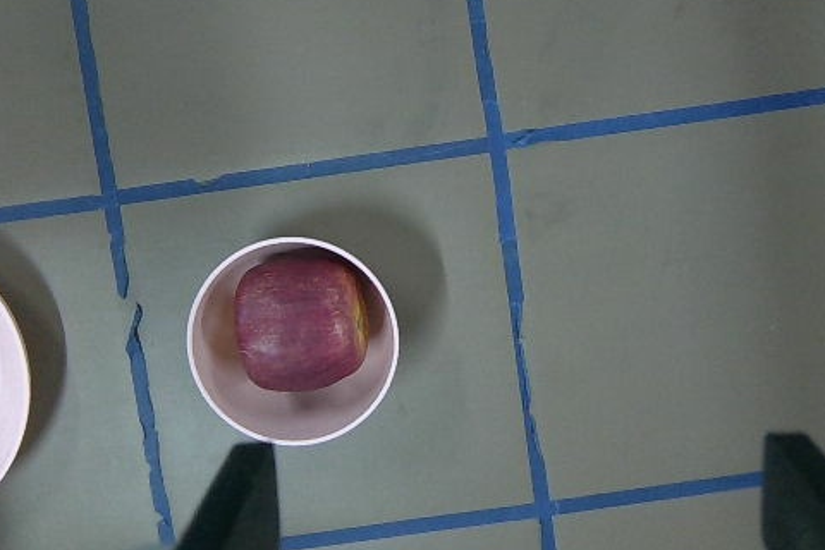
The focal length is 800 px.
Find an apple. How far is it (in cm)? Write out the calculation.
Pixel: (301, 320)
Edges: (290, 251), (310, 389)
Size in pixels = sqrt((310 - 290)^2 + (389 - 251)^2) = 139 px
Actual size ≈ 8.2 cm
Distance = focal length * actual size / size in pixels = 800 * 8.2 / 139 = 47.2 cm
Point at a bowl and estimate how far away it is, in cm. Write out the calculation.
Pixel: (311, 416)
Edges: (188, 341), (397, 341)
Size in pixels = 397 - 188 = 209 px
Actual size ≈ 12.6 cm
Distance = focal length * actual size / size in pixels = 800 * 12.6 / 209 = 48.2 cm
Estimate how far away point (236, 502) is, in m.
0.12
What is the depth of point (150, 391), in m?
0.52
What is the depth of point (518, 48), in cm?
49.6
